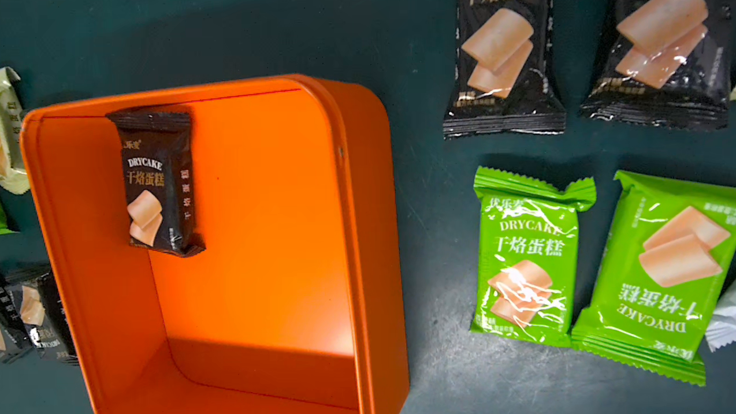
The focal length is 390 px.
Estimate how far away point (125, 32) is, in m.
0.242
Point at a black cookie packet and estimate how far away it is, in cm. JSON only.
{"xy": [664, 81], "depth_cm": 14.9}
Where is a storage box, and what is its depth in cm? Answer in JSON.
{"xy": [256, 331], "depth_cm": 26.1}
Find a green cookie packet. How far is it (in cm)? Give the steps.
Pixel: (680, 223)
Edges: (640, 367), (693, 182)
Apparent size = √((693 − 640)² + (367 − 182)²) = 192 px
Real size ≈ 7.9 cm
Depth = focal length × real size / apparent size = 390 × 7.9 / 192 = 16.0 cm
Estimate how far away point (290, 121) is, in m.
0.218
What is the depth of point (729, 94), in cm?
14.9
